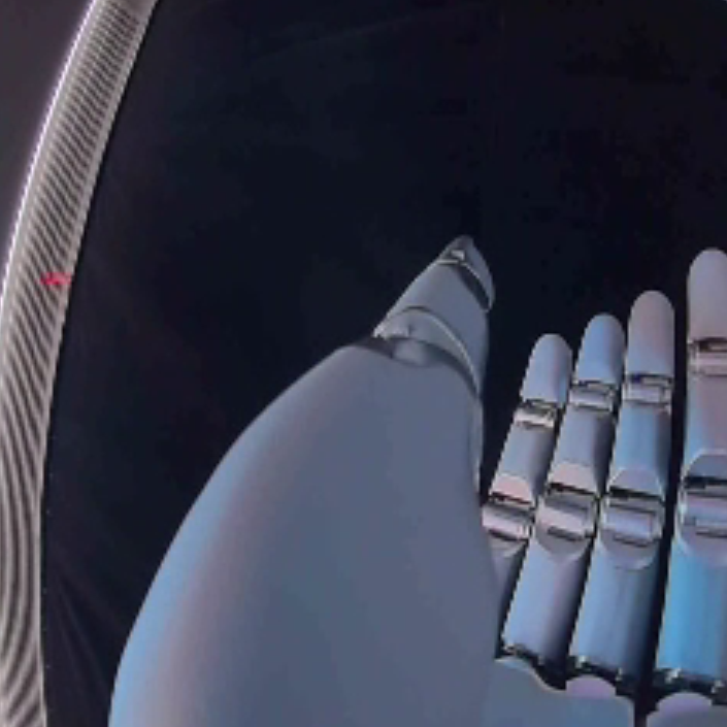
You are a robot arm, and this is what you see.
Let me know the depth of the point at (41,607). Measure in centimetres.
110.2 centimetres.
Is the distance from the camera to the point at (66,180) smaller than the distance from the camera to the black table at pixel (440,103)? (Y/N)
N.
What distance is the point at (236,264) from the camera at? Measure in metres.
0.832 metres.
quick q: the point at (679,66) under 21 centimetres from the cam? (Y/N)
N.
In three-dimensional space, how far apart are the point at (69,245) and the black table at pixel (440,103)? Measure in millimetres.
1167 millimetres.
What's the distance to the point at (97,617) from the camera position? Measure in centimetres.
95.1 centimetres.
